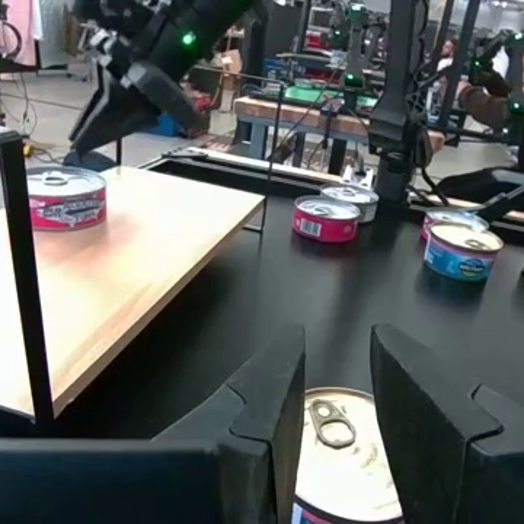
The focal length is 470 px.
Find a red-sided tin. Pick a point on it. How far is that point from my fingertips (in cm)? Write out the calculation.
Where the fingertips would meet: at (343, 349), depth: about 11.0 cm
Red-sided tin: at (328, 217), depth: about 59.1 cm
Ahead = object depth - fingertip depth = 59.1 - 11.0 = 48.1 cm
Right of the fingertips: about 2.6 cm
Down from the fingertips: about -8.1 cm
Straight-line distance = sqrt(ahead^2 + right^2 + down^2) = sqrt(48.1^2 + 2.6^2 + (-8.1)^2) = 48.8 cm
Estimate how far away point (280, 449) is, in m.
0.062
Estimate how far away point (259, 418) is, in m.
0.063
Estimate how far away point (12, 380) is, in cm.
24.3
